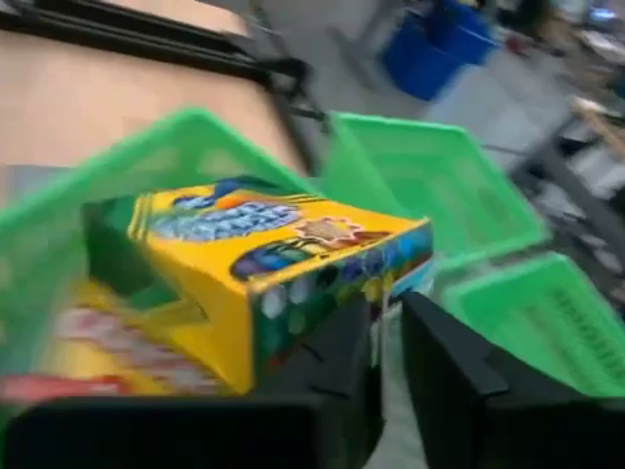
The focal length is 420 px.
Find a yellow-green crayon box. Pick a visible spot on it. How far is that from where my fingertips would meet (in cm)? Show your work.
Where the fingertips would meet: pixel (382, 308), depth ≈ 10.9 cm
Yellow-green crayon box: pixel (237, 249), depth ≈ 10.7 cm
Forward = object depth - fingertip depth = 10.7 - 10.9 = -0.2 cm
Right of the fingertips ≈ -3.7 cm
Down from the fingertips ≈ -1.5 cm
Total distance = sqrt(forward^2 + right^2 + down^2) = sqrt((-0.2)^2 + (-3.7)^2 + (-1.5)^2) = 4.0 cm
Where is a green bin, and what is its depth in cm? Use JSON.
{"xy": [535, 306], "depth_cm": 31.7}
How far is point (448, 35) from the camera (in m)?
2.868
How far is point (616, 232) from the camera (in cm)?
218.6
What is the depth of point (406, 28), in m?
3.078
